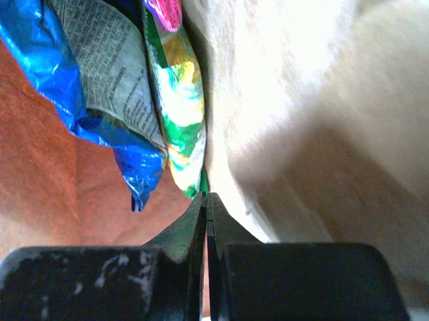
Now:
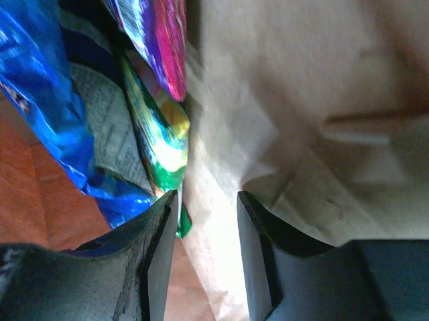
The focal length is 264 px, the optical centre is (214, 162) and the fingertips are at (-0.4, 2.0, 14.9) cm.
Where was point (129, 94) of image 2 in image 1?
[145, 35]
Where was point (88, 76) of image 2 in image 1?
[98, 8]
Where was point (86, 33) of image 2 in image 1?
out of view
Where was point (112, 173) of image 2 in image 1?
[113, 119]
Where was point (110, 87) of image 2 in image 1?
[123, 23]
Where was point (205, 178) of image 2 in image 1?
[223, 143]
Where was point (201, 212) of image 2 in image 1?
[219, 180]
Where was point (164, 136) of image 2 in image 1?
[170, 82]
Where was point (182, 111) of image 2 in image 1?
[193, 52]
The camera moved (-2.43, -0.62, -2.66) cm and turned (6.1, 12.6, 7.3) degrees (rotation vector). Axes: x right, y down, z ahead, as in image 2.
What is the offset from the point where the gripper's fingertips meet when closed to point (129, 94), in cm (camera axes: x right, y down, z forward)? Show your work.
Same point in image 1: (145, 35)
Lens distortion: small
With the camera's turn undone = (145, 35) rotated by (-6.1, -12.6, -7.3) degrees = (68, 72)
Disparity in x = 68 - 129 = -61 px
Pixels from centre = 68 - 214 = -146 px
Depth = (focal length * move right - pixels from centre * move ahead) / disparity = (264 * (-2.43) - (-146) * (-2.66)) / (-61) = (-641.52 - 388.36) / (-61) = -1029.88 / (-61) = 16.9 cm
Right of the camera = (x - centre x) * depth / focal length = (129 - 214) * 16.9 / 264 = -5.4 cm
Down from the camera = (y - centre y) * depth / focal length = (94 - 162) * 16.9 / 264 = -4.4 cm
From the fingertips = (right, down, depth) - fingertips = (-5.4, -4.4, 16.9) - (-0.4, 2.0, 14.9) = (-5.0, -6.4, 2.0) cm
If I closed now, would that point be between the fingertips? no
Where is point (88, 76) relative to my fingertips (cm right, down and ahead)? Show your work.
Same point in image 1: (98, 8)
Lens distortion: small
With the camera's turn undone = (98, 8) rotated by (-6.1, -12.6, -7.3) degrees = (10, 46)
Disparity in x = 10 - 88 = -78 px
Pixels from centre = 10 - 214 = -204 px
Depth = (focal length * move right - pixels from centre * move ahead) / disparity = (264 * (-2.43) - (-204) * (-2.66)) / (-78) = (-641.52 - 542.64) / (-78) = -1184.16 / (-78) = 15.2 cm
Right of the camera = (x - centre x) * depth / focal length = (88 - 214) * 15.2 / 264 = -7.3 cm
Down from the camera = (y - centre y) * depth / focal length = (76 - 162) * 15.2 / 264 = -5.0 cm
From the fingertips = (right, down, depth) - fingertips = (-7.3, -5.0, 15.2) - (-0.4, 2.0, 14.9) = (-6.9, -7.0, 0.3) cm
If I closed now, would that point be between the fingertips? no
